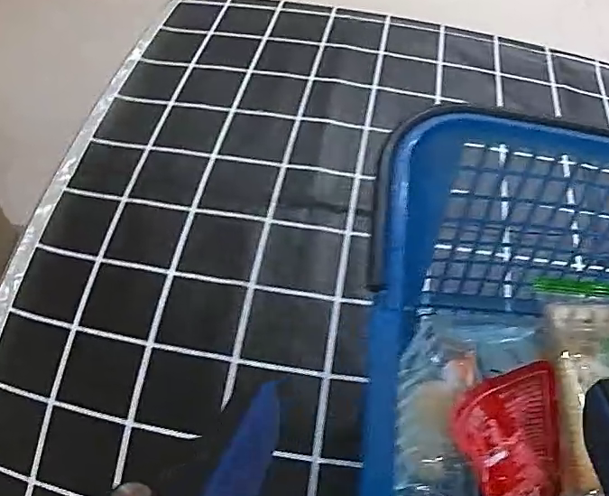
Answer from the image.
Which has the larger depth value, the point at x=414, y=50 or the point at x=399, y=465?
The point at x=414, y=50
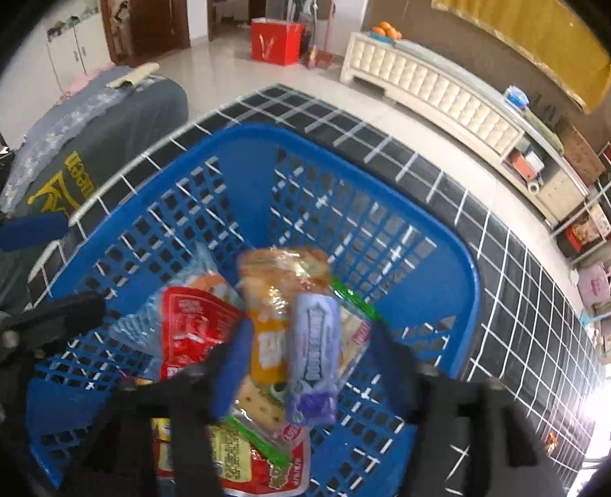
Which has the larger depth value, the point at x=393, y=293 or the point at x=334, y=72?
The point at x=334, y=72
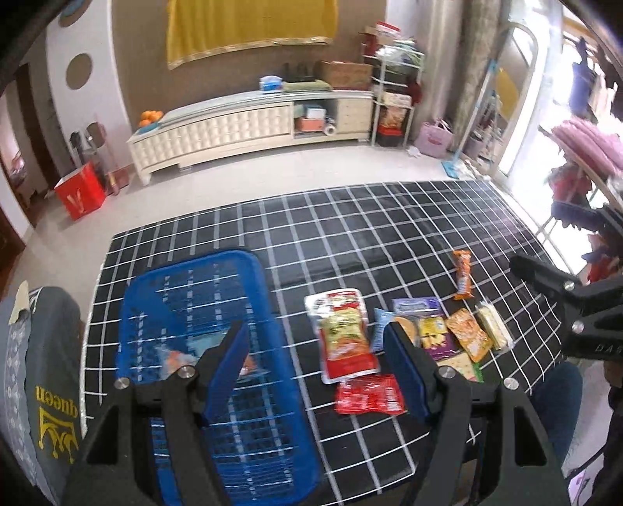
Which has the larger depth value, the point at x=215, y=181 or the point at x=417, y=432?
The point at x=215, y=181
